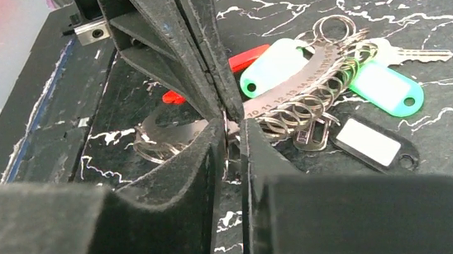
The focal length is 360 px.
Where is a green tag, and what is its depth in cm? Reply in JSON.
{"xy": [383, 87], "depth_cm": 20.0}
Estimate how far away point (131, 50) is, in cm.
19.0
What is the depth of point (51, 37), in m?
0.393
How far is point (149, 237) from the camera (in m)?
0.050
